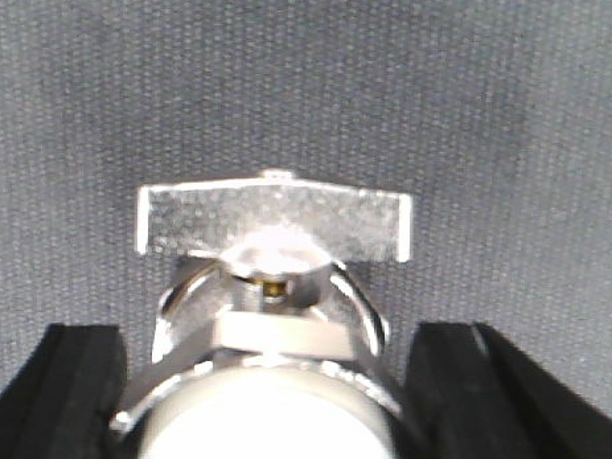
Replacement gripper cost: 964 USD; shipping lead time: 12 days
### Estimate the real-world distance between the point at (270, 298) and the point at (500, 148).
8.8cm

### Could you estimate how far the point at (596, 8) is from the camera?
16.0cm

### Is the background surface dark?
Yes, it's dark grey.

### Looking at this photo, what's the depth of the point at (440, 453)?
9.0cm

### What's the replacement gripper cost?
964 USD

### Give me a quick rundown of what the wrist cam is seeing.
A shiny silver metal part with a flat bar across its top sits on a dark grey woven surface. Below it, at the bottom edge of the frame, there's a blurry, bright rounded object with dark shapes on either side.

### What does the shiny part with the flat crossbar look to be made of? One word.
Metal

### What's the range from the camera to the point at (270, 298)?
10.9cm

